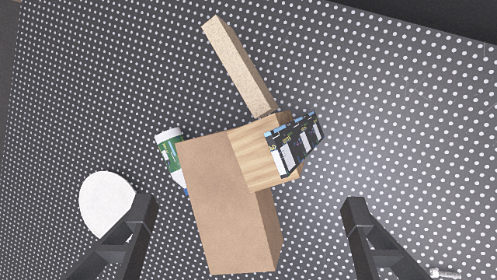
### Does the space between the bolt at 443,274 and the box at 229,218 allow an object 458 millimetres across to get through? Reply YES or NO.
NO.

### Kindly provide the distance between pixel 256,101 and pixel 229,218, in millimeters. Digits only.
182

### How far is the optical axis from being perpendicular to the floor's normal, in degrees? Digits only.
72

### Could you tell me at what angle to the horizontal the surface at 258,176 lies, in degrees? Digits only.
0

